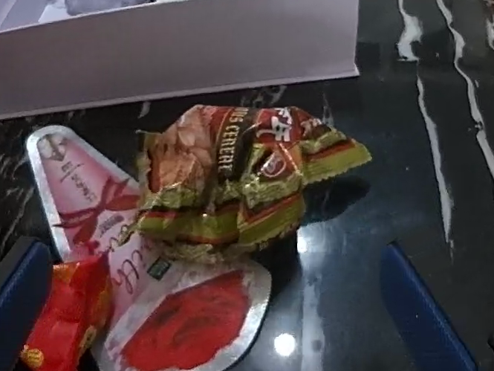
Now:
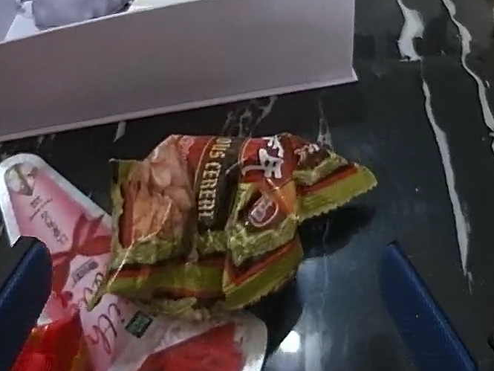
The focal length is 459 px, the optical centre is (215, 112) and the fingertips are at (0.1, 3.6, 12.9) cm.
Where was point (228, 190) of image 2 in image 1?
[244, 149]
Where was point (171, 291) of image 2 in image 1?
[190, 238]
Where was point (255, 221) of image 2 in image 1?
[267, 172]
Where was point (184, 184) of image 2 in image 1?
[206, 145]
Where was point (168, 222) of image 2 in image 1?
[191, 175]
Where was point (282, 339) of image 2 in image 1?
[284, 286]
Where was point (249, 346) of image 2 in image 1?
[255, 290]
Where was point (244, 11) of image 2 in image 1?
[259, 6]
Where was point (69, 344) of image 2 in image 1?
[96, 282]
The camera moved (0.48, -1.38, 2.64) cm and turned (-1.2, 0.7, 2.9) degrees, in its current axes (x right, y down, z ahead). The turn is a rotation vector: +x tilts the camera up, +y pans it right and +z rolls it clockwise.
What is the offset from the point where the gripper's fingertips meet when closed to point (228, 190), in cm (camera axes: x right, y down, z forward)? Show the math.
Same point in image 1: (244, 149)
Lens distortion: small
Without the rotation = (244, 149) rotated by (1.2, -0.7, -2.9) degrees = (240, 138)
Shift in y = 138 − 190 = -52 px
Pixels from centre = 138 − 112 = 26 px
Depth = (focal length × move down − pixels from centre × move ahead) / shift = (459 × (-1.38) − 26 × 2.64) / (-52) = (-633.42 − 68.64) / (-52) = -702.06 / (-52) = 13.5 cm
Right of the camera = (x − centre x) × depth / focal length = (228 − 215) × 13.5 / 459 = 0.4 cm
Down from the camera = (y − centre y) × depth / focal length = (190 − 112) × 13.5 / 459 = 2.3 cm
Offset = (right, down, depth) − fingertips = (0.4, 2.3, 13.5) − (0.1, 3.6, 12.9) = (0.3, -1.3, 0.6) cm
Would closing now pinch that exact spot? maybe
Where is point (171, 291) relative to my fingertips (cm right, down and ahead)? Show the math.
Same point in image 1: (190, 238)
Lens distortion: too large to triangulate
Depth by eye ≈ 13.3 cm
Right of the camera ≈ -1.4 cm
Down from the camera ≈ 5.5 cm
Offset = (right, down, depth) − fingertips = (-1.4, 5.5, 13.3) − (0.1, 3.6, 12.9) = (-1.5, 1.9, 0.4) cm
Would closing now pinch that exact spot? no
